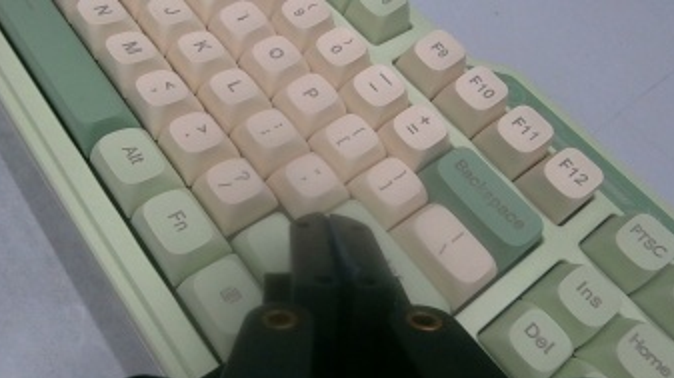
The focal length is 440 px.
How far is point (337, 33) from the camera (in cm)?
14.2
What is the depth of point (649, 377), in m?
0.105
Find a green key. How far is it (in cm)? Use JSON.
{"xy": [89, 105], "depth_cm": 12.1}
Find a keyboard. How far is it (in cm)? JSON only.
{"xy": [221, 117], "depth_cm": 12.9}
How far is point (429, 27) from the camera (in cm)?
15.9
